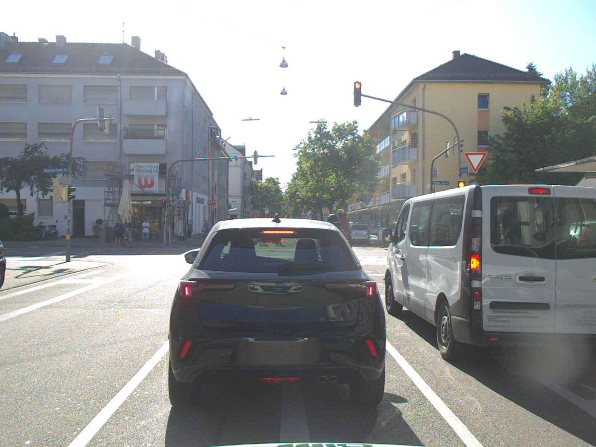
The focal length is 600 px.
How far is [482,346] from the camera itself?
6.76m

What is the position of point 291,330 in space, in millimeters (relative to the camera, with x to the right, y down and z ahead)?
(-50, 751, 4455)

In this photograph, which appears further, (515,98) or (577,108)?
(515,98)

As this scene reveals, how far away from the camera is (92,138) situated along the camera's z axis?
46.7 meters

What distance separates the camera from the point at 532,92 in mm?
47363

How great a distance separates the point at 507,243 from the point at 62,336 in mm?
5848

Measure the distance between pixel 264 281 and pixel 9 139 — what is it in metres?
48.0

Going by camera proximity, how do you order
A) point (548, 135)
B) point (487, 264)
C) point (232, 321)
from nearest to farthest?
point (232, 321) < point (487, 264) < point (548, 135)

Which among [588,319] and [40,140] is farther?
[40,140]

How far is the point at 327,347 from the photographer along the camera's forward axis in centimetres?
450

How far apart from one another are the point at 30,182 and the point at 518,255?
132ft

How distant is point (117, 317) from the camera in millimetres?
9785

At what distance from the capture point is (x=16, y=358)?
22.3ft

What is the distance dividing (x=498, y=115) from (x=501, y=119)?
398mm

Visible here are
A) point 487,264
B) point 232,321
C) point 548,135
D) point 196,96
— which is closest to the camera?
point 232,321

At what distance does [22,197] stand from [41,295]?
37.1 meters

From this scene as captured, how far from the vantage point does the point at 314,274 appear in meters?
4.60

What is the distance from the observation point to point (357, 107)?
22.2 m

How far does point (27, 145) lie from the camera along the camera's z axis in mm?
40834

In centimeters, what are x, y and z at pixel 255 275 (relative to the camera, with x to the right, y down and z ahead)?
(-32, 37, 457)

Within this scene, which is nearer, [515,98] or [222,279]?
[222,279]

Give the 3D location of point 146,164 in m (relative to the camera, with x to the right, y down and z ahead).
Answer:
(-11.19, -4.15, 44.19)

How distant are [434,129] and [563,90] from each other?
1162 cm
